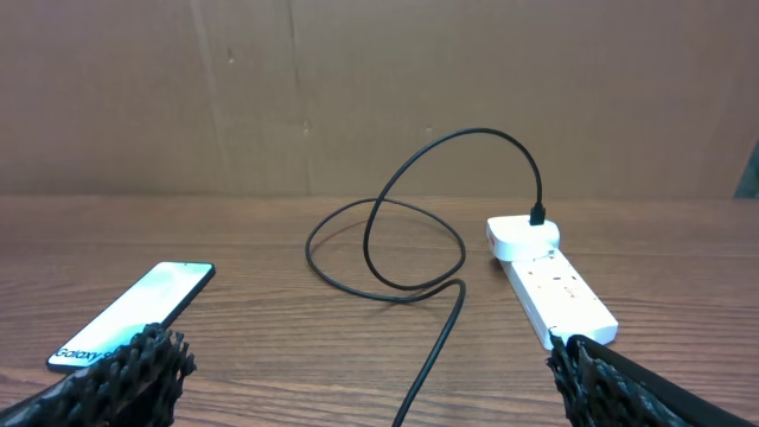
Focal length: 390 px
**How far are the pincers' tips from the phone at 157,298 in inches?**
15.0 inches

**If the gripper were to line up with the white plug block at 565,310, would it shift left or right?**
right

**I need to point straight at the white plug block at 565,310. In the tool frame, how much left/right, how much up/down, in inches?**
6.4 inches right; 5.8 inches down

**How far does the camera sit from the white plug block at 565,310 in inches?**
13.2 inches

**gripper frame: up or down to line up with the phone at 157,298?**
down

